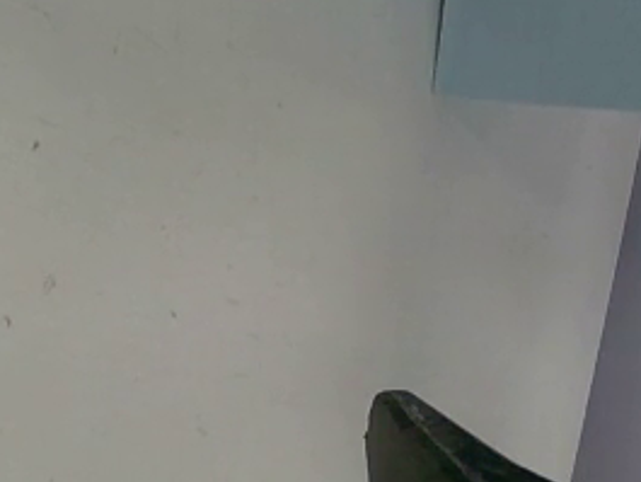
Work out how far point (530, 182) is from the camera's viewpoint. 65.6 cm, roughly.
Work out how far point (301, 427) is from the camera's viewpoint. 44.8 cm, roughly.
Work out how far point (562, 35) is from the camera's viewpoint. 47.6 cm, roughly.
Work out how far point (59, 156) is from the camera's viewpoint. 29.8 cm, roughly.
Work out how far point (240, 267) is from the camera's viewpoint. 39.0 cm, roughly.
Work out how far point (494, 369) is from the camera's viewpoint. 65.0 cm, roughly.
